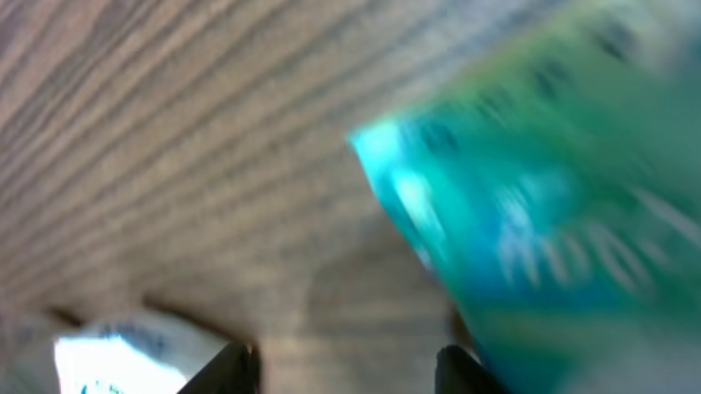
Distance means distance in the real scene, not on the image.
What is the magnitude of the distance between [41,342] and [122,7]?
0.395ft

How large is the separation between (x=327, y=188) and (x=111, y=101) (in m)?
0.079

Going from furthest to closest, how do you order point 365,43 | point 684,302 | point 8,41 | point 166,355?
point 8,41, point 166,355, point 365,43, point 684,302

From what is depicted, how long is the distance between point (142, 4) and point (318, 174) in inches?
2.77

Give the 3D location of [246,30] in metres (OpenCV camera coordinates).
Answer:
(-0.026, -0.042, 0.111)

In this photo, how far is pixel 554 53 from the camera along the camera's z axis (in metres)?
0.082

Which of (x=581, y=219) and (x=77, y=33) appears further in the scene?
(x=77, y=33)

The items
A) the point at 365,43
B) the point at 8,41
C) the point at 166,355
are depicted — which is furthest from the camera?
the point at 8,41

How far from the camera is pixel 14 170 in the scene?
0.553 feet

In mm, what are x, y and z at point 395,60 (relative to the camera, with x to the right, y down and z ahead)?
(10, -30, 96)

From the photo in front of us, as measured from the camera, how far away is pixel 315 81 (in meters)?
0.105

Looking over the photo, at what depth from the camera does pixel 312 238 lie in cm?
11.5

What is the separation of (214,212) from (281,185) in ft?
0.086

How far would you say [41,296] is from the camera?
18.1 cm

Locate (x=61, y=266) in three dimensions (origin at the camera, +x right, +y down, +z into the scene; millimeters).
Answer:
(-112, 27, 169)

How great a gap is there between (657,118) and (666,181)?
1.1cm

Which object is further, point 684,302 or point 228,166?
point 228,166

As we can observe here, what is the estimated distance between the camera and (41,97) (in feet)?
0.498

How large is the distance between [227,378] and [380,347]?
4.8cm

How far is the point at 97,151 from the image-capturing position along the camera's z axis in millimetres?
145

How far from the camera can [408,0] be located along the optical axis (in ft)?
0.302

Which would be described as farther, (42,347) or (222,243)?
(42,347)

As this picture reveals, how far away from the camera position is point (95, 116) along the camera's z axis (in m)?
0.142
